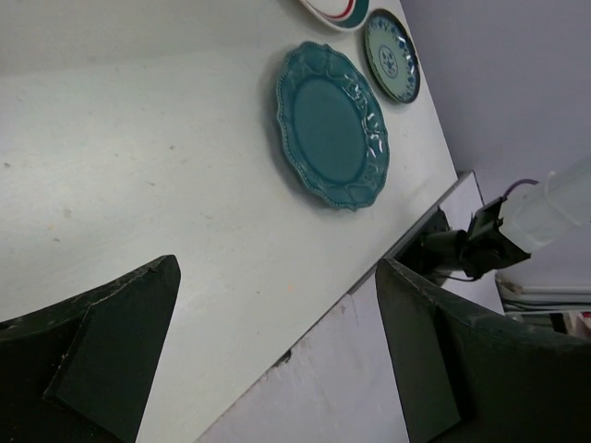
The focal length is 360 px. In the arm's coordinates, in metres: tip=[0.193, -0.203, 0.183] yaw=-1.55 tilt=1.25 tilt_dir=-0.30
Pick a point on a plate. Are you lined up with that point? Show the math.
Plate: pixel (329, 113)
Going straight down, the gripper lands at: (123, 285)
Offset right in the picture: about 0.218 m
Offset up in the picture: about 0.223 m
Picture right, in the arm's axes = (cos(yaw), sin(yaw)) = (cos(-1.55), sin(-1.55)) = (0.021, -1.000)
Picture up, in the arm's axes = (-sin(yaw), cos(yaw)) = (1.000, 0.021)
Move = offset right * picture right + offset up * picture up = 0.218 * (0.021, -1.000) + 0.223 * (1.000, 0.021) = (0.228, -0.213) m
New position = tip + move = (0.193, -0.203) + (0.228, -0.213) = (0.421, -0.416) m
Length of the move = sqrt(0.228^2 + (-0.213)^2) = 0.312 m
Lined up (within 0.02 m)? 0.312 >= 0.02, so no
